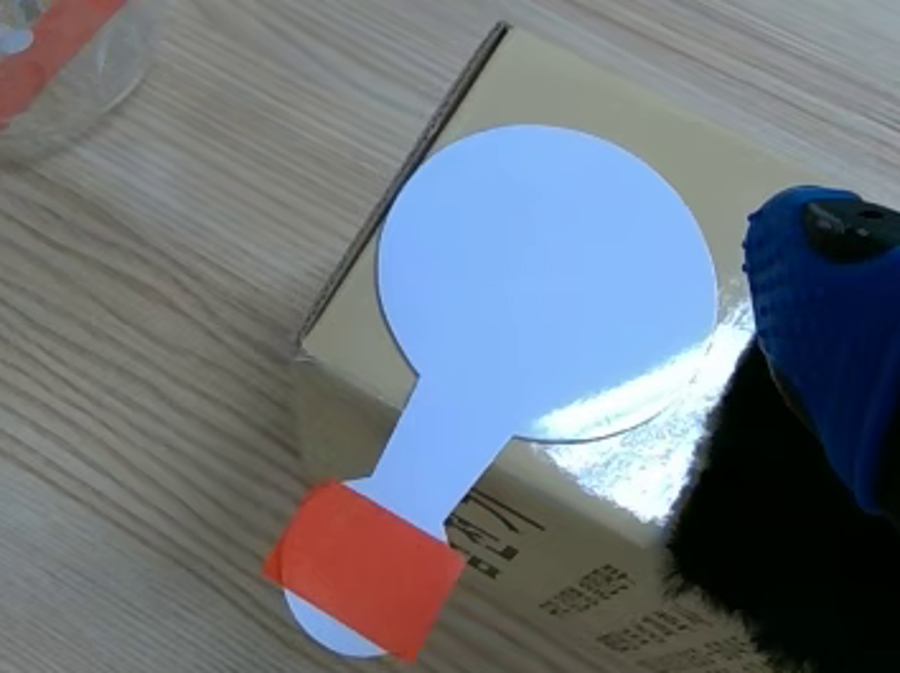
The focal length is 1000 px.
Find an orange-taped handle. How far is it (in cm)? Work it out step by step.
Position in the image: (369, 570)
Edges: (288, 527), (438, 612)
Size in pixels = √((438 - 288)² + (612 - 527)²) = 172 px
True size ≈ 3.0 cm
Depth = focal length · true size / size in pixels = 1000 · 3.0 / 172 = 17.4 cm
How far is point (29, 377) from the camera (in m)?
0.287
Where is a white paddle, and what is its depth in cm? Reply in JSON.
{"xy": [545, 283], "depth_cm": 20.1}
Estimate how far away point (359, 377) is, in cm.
19.0
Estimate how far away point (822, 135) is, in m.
0.356
